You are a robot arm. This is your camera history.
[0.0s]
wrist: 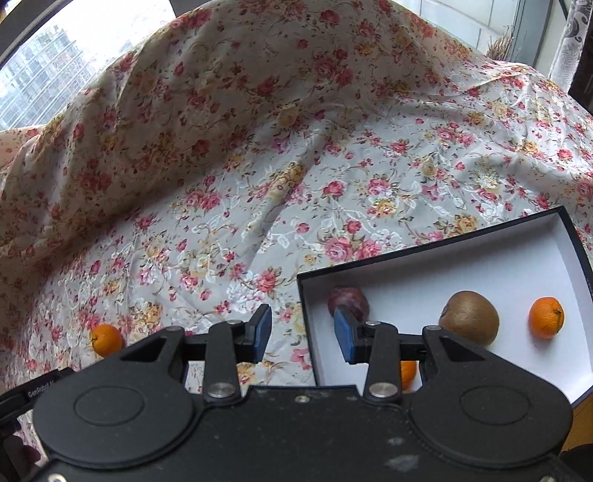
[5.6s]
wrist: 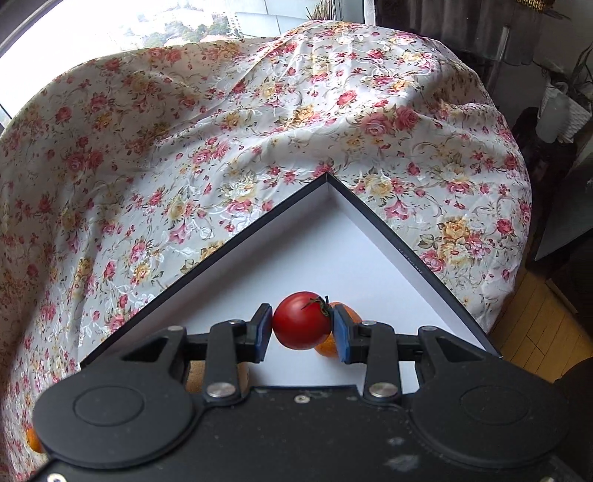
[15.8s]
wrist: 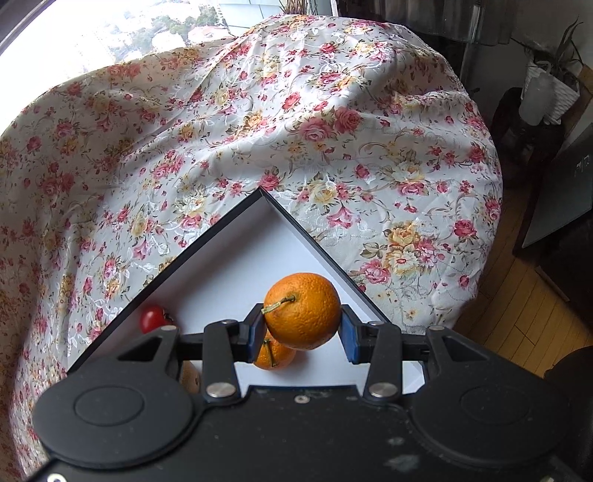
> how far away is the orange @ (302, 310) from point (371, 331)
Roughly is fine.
0.03 metres.
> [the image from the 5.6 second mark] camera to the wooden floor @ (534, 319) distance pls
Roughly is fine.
0.51 metres.
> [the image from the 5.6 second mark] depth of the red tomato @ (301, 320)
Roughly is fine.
0.12 metres.
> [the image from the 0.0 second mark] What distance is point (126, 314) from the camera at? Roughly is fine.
0.28 metres.
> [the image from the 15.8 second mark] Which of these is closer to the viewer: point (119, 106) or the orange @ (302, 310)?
The orange @ (302, 310).
